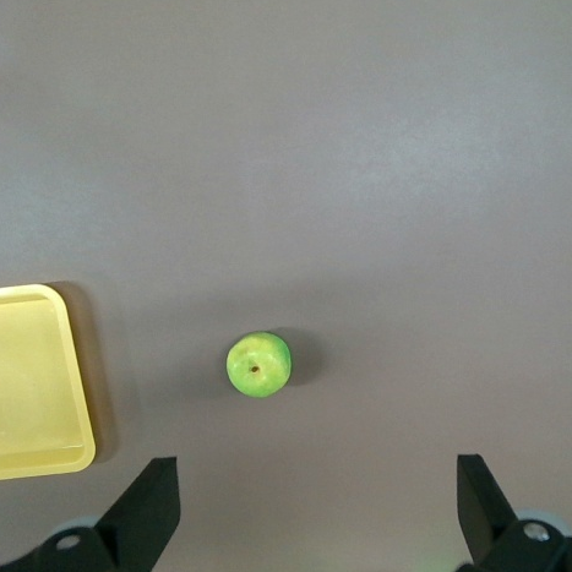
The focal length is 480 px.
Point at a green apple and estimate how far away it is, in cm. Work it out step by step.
Location: (257, 360)
Edge pixels: (259, 332), (259, 397)
Size in the image = 397 − 332 = 65 px
Actual size ≈ 8.0 cm
Depth = focal length × actual size ÷ size in the image = 480 × 8.0 ÷ 65 = 59.1 cm
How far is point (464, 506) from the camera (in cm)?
14.8
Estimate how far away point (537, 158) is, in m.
0.598
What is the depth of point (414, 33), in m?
0.577
